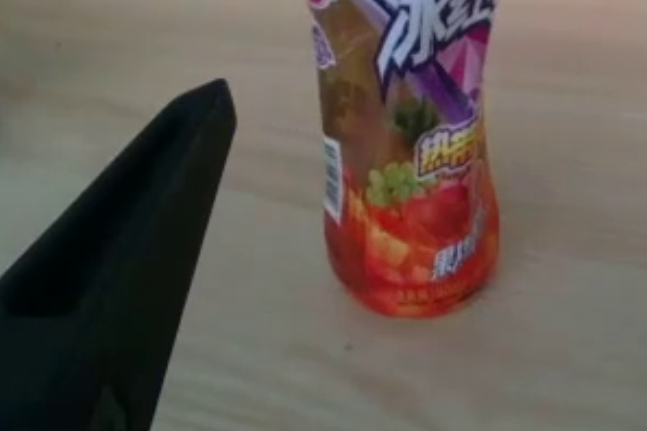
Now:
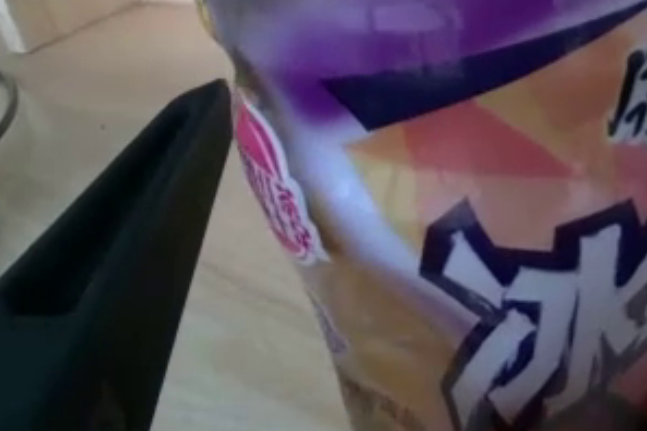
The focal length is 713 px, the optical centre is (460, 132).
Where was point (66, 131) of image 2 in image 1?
[26, 48]
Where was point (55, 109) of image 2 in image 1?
[8, 33]
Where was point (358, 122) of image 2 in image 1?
out of view
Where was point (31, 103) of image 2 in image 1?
out of view
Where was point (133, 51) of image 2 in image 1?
out of view
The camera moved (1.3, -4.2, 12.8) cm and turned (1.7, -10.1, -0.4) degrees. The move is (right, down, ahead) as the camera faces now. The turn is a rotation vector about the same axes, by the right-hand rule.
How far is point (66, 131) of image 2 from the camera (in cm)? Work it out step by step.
Same point in image 1: (26, 48)
Lens distortion: small
Corrected for the turn = (26, 48) rotated by (-1.7, 10.1, 0.4) degrees = (184, 73)
Disparity in x = 184 − 66 = 118 px
Pixels from centre = 184 − 460 = -276 px
Depth = (focal length × move right − pixels from centre × move ahead) / disparity = (713 × 1.3 − (-276) × 12.8) / 118 = (926.9 − (-3532.8)) / 118 = 4459.7 / 118 = 37.8 cm
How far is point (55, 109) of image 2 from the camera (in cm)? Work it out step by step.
Same point in image 1: (8, 33)
Lens distortion: small
Corrected for the turn = (8, 33) rotated by (-1.7, 10.1, 0.4) degrees = (170, 60)
Disparity in x = 170 − 55 = 115 px
Pixels from centre = 170 − 460 = -290 px
Depth = (focal length × move right − pixels from centre × move ahead) / disparity = (713 × 1.3 − (-290) × 12.8) / 115 = (926.9 − (-3712)) / 115 = 4638.9 / 115 = 40.3 cm
